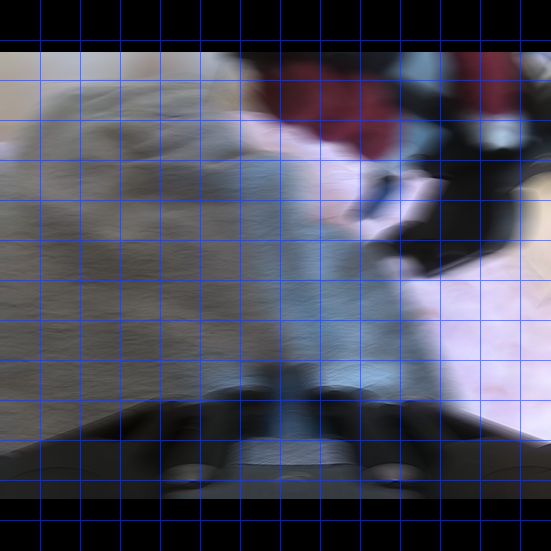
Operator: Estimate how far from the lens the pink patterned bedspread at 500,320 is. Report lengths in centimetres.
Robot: 31.0
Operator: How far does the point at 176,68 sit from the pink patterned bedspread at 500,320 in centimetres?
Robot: 108.1
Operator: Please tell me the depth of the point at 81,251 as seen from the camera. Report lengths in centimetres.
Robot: 13.9
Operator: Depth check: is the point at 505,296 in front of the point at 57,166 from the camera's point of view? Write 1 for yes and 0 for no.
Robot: 0
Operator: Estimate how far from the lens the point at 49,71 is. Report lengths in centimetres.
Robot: 63.6
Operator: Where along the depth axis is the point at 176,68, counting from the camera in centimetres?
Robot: 90.8
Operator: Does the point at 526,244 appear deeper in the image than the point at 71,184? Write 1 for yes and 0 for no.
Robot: 1
